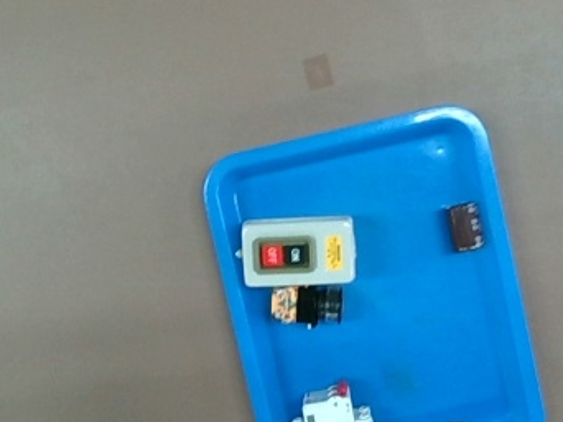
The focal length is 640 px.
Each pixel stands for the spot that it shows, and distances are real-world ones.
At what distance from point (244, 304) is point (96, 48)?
282 mm

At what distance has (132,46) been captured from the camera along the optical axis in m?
0.61

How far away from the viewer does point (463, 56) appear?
592 millimetres

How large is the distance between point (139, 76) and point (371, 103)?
22.3 cm

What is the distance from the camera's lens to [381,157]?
1.978 feet

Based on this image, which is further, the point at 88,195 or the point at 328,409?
the point at 88,195

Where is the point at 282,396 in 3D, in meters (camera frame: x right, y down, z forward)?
(0.001, 0.180, 0.616)

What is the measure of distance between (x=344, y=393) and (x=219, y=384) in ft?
0.41

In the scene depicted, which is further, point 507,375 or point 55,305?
point 55,305

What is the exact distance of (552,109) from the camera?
1.931ft

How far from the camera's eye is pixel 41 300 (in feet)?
2.09

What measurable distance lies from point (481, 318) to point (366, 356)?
116 millimetres

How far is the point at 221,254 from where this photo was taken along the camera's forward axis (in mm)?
590

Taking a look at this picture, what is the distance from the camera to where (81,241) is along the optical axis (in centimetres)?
63.0

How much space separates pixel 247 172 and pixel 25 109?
0.743ft

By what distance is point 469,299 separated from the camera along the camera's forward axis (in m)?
0.60

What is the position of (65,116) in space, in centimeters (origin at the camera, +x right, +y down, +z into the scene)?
(-20.9, -9.1, 62.4)

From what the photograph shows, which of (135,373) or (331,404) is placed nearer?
(331,404)

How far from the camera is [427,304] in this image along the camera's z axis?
0.61m

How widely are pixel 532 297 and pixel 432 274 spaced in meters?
0.10

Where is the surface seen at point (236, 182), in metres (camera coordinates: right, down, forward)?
(-0.043, -0.027, 0.609)
